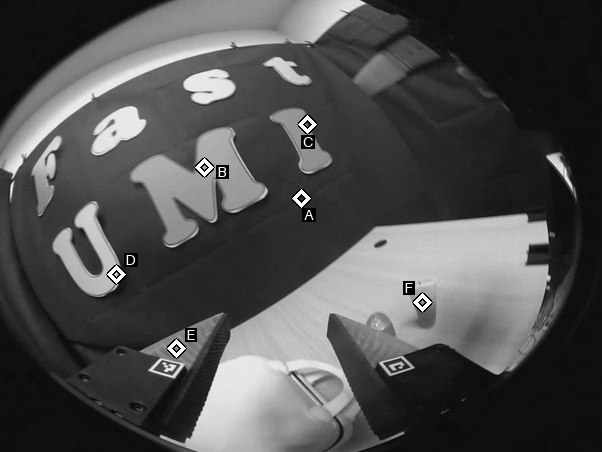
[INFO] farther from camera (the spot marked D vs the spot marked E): spot marked D
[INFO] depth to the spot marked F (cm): 25.4
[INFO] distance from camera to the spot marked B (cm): 59.2
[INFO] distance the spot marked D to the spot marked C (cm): 100.4
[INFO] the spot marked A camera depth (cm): 75.8
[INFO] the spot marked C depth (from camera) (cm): 76.8
